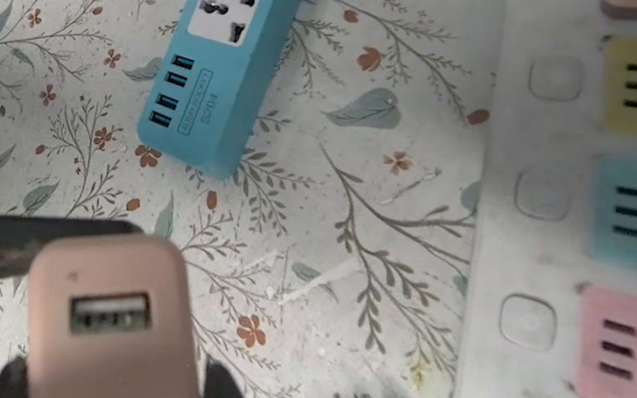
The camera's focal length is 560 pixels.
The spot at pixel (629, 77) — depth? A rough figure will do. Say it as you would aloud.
twenty-four centimetres
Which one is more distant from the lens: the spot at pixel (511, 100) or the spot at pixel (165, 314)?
the spot at pixel (511, 100)
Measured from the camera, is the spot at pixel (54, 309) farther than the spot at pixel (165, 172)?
nope
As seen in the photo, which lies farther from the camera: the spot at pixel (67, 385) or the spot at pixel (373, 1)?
the spot at pixel (373, 1)
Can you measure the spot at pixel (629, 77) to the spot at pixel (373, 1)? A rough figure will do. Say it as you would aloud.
eleven centimetres
